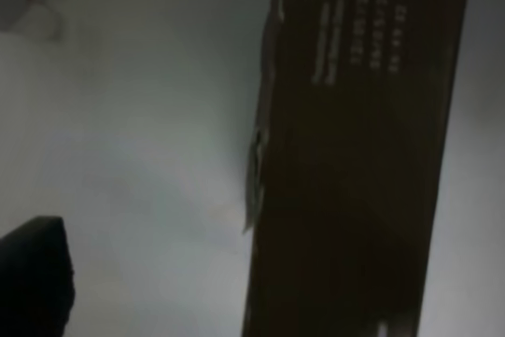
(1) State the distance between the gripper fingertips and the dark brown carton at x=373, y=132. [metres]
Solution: 0.036
